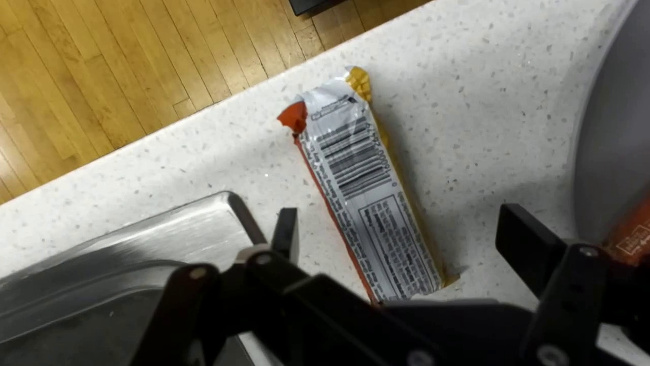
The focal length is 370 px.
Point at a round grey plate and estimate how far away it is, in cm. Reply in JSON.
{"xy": [619, 132], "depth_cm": 17.0}
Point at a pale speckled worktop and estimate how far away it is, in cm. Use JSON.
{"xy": [472, 126], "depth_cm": 18.0}
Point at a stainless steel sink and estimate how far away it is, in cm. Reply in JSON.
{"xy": [178, 223], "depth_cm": 21.0}
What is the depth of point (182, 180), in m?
0.21
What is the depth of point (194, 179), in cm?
20.5
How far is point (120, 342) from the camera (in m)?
0.24
